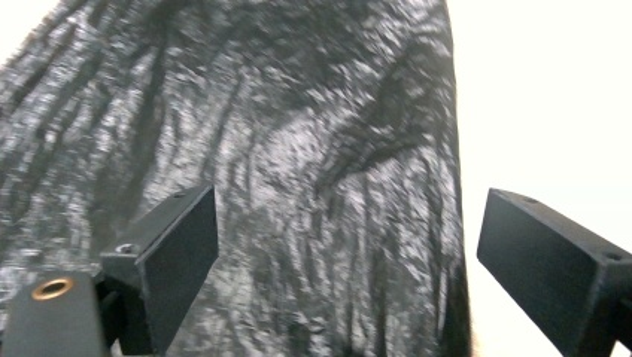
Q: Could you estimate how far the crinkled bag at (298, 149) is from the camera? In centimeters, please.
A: Seen from the camera, the crinkled bag at (298, 149) lies at a depth of 14.1 cm.
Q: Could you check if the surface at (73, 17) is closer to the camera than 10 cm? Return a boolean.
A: False
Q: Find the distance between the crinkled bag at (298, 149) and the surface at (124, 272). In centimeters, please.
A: Going straight from the crinkled bag at (298, 149) to the surface at (124, 272) covers 9.2 cm.
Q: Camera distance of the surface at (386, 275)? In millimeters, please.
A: The camera sees the surface at (386, 275) at a depth of 111 mm.
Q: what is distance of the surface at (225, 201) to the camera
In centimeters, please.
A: The surface at (225, 201) appears at a camera distance of 12.9 cm.
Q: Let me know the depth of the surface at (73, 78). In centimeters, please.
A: In camera coordinates, the surface at (73, 78) has a depth of 16.7 cm.
